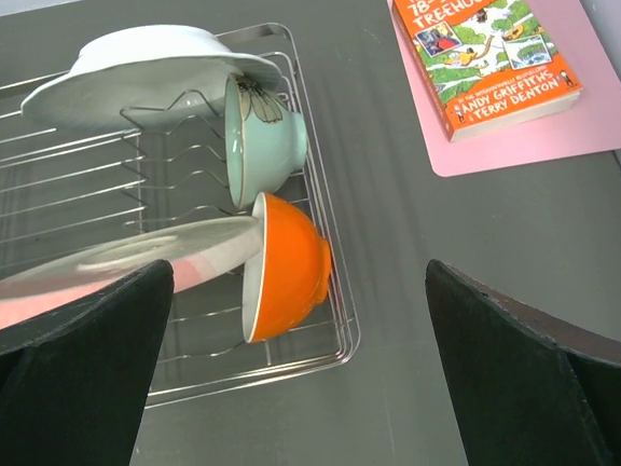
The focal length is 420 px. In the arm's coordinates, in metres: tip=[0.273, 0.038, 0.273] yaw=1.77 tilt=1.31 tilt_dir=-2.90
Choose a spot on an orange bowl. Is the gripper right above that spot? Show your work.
Orange bowl: at (293, 266)
Spot straight below the gripper: (339, 351)
Gap right in the image ≈ -0.023 m
Gap up in the image ≈ 0.042 m
Image right, in the arm's axes = (cos(yaw), sin(yaw)) = (cos(1.77), sin(1.77)) = (-0.198, 0.980)
Image up, in the arm's axes = (-sin(yaw), cos(yaw)) = (-0.980, -0.198)
Move = gap right × image right + gap up × image up = -0.023 × (-0.198, 0.980) + 0.042 × (-0.980, -0.198) = (-0.037, -0.031) m
Target = tip + move = (0.273, 0.038) + (-0.037, -0.031) = (0.236, 0.007) m
Distance to move = √((-0.037)² + (-0.031)²) = 0.048 m
Lined up (within 0.02 m)? 0.048 ≥ 0.02, so no
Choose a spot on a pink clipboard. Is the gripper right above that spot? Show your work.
Pink clipboard: at (601, 126)
Spot straight below the gripper: (339, 351)
Gap right in the image ≈ 0.278 m
Gap up in the image ≈ 0.217 m
Image right, in the arm's axes = (cos(yaw), sin(yaw)) = (cos(1.77), sin(1.77)) = (-0.198, 0.980)
Image up, in the arm's axes = (-sin(yaw), cos(yaw)) = (-0.980, -0.198)
Move = gap right × image right + gap up × image up = 0.278 × (-0.198, 0.980) + 0.217 × (-0.980, -0.198) = (-0.268, 0.229) m
Target = tip + move = (0.273, 0.038) + (-0.268, 0.229) = (0.005, 0.267) m
Distance to move = √((-0.268)² + 0.229²) = 0.353 m
Lined up (within 0.02 m)? 0.353 ≥ 0.02, so no
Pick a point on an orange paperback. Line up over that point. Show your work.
Orange paperback: at (484, 40)
Spot straight below the gripper: (339, 351)
Gap right in the image ≈ 0.169 m
Gap up in the image ≈ 0.317 m
Image right, in the arm's axes = (cos(yaw), sin(yaw)) = (cos(1.77), sin(1.77)) = (-0.198, 0.980)
Image up, in the arm's axes = (-sin(yaw), cos(yaw)) = (-0.980, -0.198)
Move = gap right × image right + gap up × image up = 0.169 × (-0.198, 0.980) + 0.317 × (-0.980, -0.198) = (-0.344, 0.103) m
Target = tip + move = (0.273, 0.038) + (-0.344, 0.103) = (-0.071, 0.141) m
Distance to move = √((-0.344)² + 0.103²) = 0.359 m
Lined up to begin with (within 0.02 m)? 0.359 ≥ 0.02, so no
